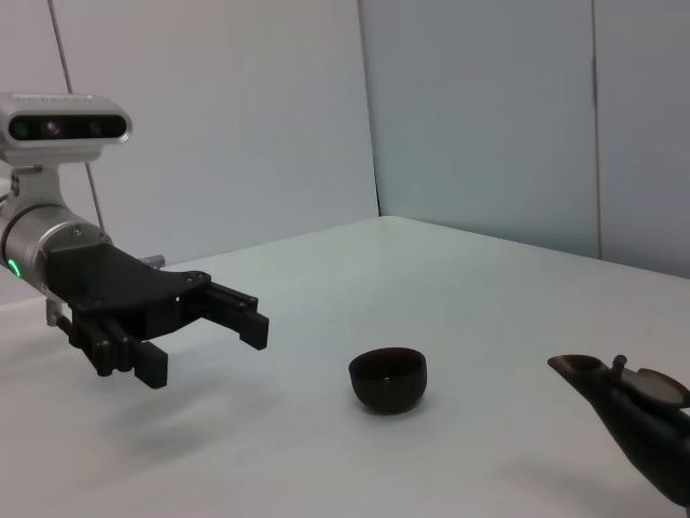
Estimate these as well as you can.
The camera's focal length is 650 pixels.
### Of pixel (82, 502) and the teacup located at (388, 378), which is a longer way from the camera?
teacup located at (388, 378)

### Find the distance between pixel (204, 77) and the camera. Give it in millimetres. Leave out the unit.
832

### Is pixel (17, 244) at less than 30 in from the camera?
yes

